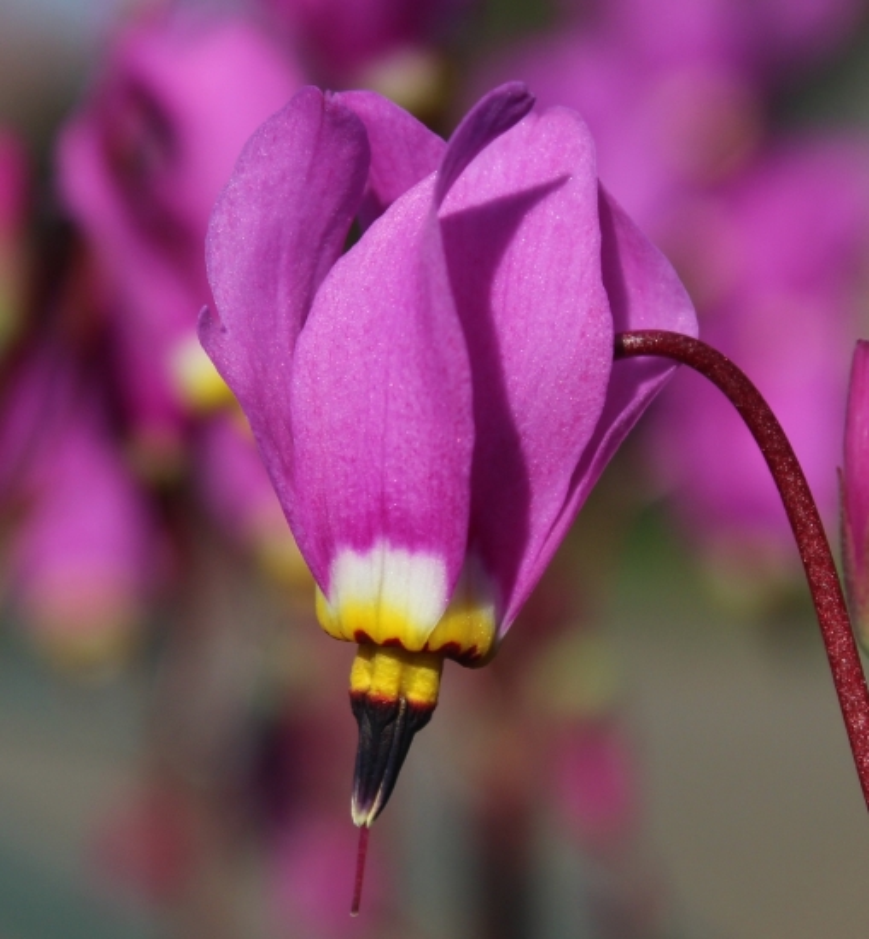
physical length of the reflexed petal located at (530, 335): 1.8 cm
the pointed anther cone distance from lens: 7.3 cm
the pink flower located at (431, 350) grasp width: 1.7 cm
